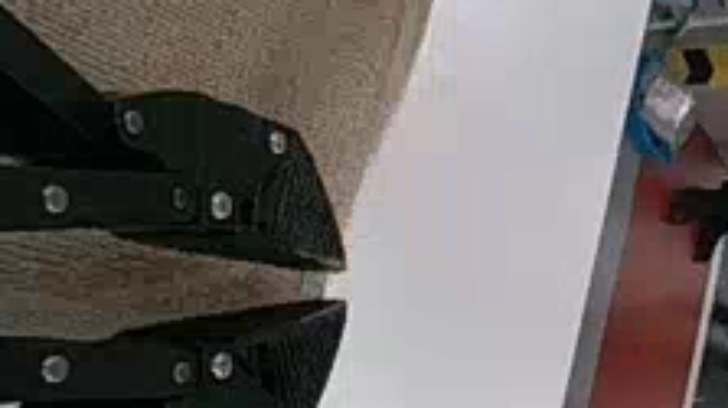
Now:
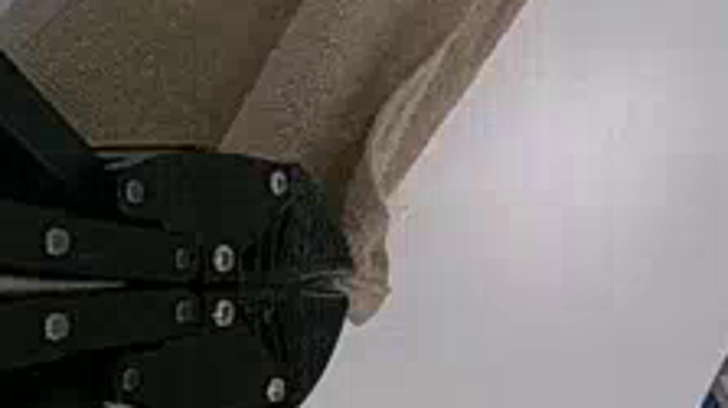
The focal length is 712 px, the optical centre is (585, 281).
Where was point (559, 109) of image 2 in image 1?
out of view
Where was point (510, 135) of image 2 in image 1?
out of view
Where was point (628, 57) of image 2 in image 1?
out of view
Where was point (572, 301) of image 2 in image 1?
out of view
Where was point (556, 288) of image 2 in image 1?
out of view
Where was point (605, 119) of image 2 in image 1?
out of view
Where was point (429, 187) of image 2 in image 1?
out of view
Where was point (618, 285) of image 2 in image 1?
out of view
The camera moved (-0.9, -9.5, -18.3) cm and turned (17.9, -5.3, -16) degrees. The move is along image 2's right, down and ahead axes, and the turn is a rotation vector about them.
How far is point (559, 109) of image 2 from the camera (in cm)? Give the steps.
In image 1: out of view, so can't triangulate
Depth by eye ≈ 41.8 cm
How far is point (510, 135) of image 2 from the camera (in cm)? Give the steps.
In image 1: out of view, so can't triangulate
Depth by eye ≈ 39.2 cm
